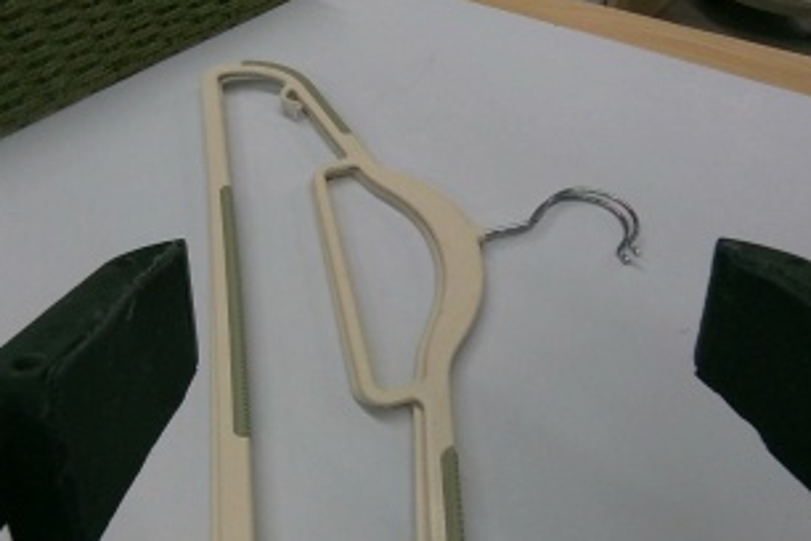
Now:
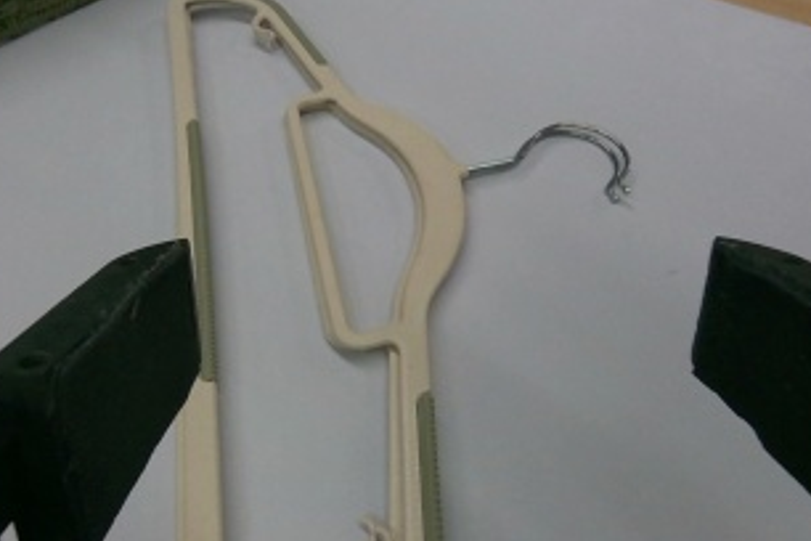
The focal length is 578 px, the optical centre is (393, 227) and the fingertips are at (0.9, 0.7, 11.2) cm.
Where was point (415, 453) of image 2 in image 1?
[440, 507]
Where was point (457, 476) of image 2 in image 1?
[481, 530]
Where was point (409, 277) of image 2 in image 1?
[431, 335]
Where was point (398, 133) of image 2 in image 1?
[418, 198]
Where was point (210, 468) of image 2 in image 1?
[244, 520]
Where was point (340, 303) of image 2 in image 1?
[366, 361]
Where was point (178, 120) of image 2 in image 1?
[212, 186]
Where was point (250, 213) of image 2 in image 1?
[280, 274]
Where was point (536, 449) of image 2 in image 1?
[558, 504]
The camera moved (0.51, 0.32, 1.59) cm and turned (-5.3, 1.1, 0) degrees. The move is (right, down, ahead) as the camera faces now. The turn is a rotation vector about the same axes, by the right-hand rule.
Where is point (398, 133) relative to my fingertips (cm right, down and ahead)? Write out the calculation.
Same point in image 1: (418, 198)
Lens distortion: small
With the camera's turn undone = (418, 198) rotated by (5.3, -1.1, 0) degrees = (407, 144)
Shift in y = 144 - 133 = 11 px
Pixels from centre = 144 - 227 = -83 px
Depth = (focal length * move down - pixels from centre * move ahead) / shift = (578 * 0.32 - (-83) * 1.59) / 11 = (184.96 - (-131.97)) / 11 = 316.93 / 11 = 28.8 cm
Right of the camera = (x - centre x) * depth / focal length = (398 - 393) * 28.8 / 578 = 0.2 cm
Down from the camera = (y - centre y) * depth / focal length = (133 - 227) * 28.8 / 578 = -4.7 cm
Offset = (right, down, depth) - fingertips = (0.2, -4.7, 28.8) - (0.9, 0.7, 11.2) = (-0.7, -5.4, 17.6) cm
Would the fingertips close on that exact spot? no
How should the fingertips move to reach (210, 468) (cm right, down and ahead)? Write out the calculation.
Same point in image 1: (244, 520)
Lens distortion: small
With the camera's turn undone = (244, 520) rotated by (5.3, -1.1, 0) degrees = (238, 457)
Shift in x = 238 - 210 = 28 px
Pixels from centre = 238 - 393 = -155 px
Depth = (focal length * move right - pixels from centre * move ahead) / shift = (578 * 0.51 - (-155) * 1.59) / 28 = (294.78 - (-246.45)) / 28 = 541.23 / 28 = 19.3 cm
Right of the camera = (x - centre x) * depth / focal length = (210 - 393) * 19.3 / 578 = -6.1 cm
Down from the camera = (y - centre y) * depth / focal length = (468 - 227) * 19.3 / 578 = 8.0 cm
Offset = (right, down, depth) - fingertips = (-6.1, 8.0, 19.3) - (0.9, 0.7, 11.2) = (-7.0, 7.3, 8.1) cm
Would the fingertips close on that exact spot? no
